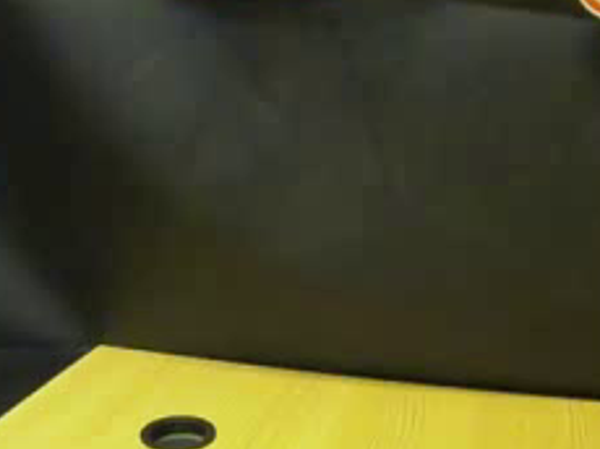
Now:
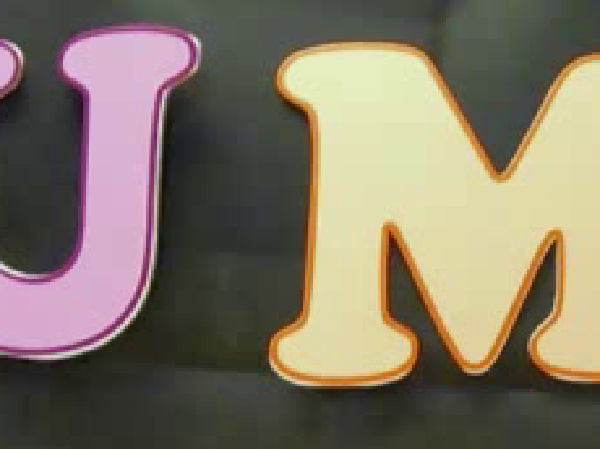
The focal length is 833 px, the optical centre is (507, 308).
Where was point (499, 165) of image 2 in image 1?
out of view
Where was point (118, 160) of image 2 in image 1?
out of view
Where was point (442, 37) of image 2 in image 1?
out of view
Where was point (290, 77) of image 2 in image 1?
out of view
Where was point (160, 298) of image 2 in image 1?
out of view
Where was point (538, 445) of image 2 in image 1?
out of view
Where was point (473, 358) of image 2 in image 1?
out of view
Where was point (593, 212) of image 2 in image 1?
out of view
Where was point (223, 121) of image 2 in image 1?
out of view
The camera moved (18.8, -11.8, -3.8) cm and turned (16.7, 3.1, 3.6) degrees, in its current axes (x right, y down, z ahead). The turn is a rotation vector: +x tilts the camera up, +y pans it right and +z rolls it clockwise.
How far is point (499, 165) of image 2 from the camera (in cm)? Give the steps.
Match in image 1: out of view, so can't triangulate
Depth ≈ 64.9 cm
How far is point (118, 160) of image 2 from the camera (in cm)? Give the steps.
Match in image 1: out of view, so can't triangulate
Depth ≈ 59.6 cm
